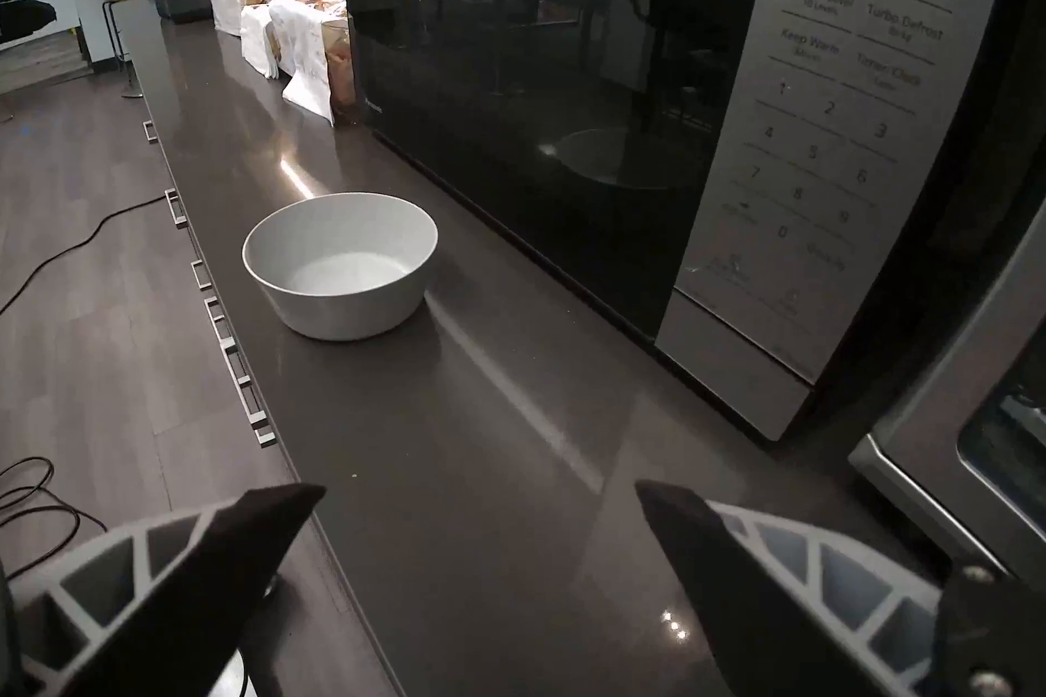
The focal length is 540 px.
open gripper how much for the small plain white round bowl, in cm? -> 11.4cm
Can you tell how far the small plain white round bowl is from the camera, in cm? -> 38.4cm
